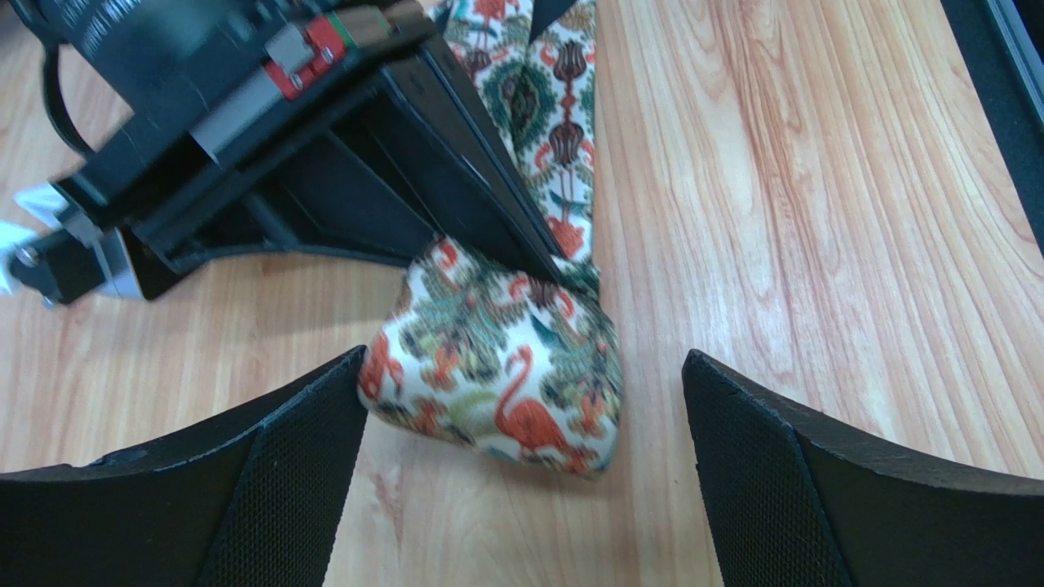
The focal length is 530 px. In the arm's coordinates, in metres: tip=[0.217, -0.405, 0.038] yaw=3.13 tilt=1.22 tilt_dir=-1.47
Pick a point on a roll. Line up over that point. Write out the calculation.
Roll: pixel (497, 367)
Going straight down, the gripper lands at: (526, 366)
Offset right in the image ~ 0.000 m
Offset up in the image ~ -0.005 m
Image right, in the arm's axes = (cos(yaw), sin(yaw)) = (cos(3.13), sin(3.13)) = (-1.000, 0.012)
Image up, in the arm's axes = (-sin(yaw), cos(yaw)) = (-0.012, -1.000)
Move = offset right * image right + offset up * image up = 0.000 * (-1.000, 0.012) + (-0.005) * (-0.012, -1.000) = (0.000, 0.005) m
Goal = tip + move = (0.217, -0.405) + (0.000, 0.005) = (0.217, -0.400) m
Distance to move = sqrt(0.000**2 + 0.005**2) = 0.005 m
Lined up before moving (within 0.02 m)? 0.005 < 0.02, so yes
